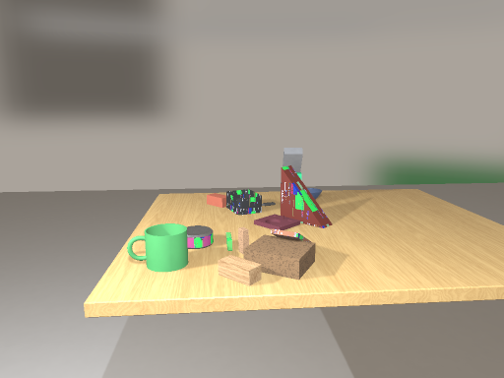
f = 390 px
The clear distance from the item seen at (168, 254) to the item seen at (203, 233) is 45 mm.
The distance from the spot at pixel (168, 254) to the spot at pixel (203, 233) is 150 mm.
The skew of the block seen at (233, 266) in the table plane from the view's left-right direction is 39 deg.
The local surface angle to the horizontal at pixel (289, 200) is 90 deg.
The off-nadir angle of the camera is 78 deg.
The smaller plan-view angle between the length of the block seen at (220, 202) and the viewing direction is 48 deg.
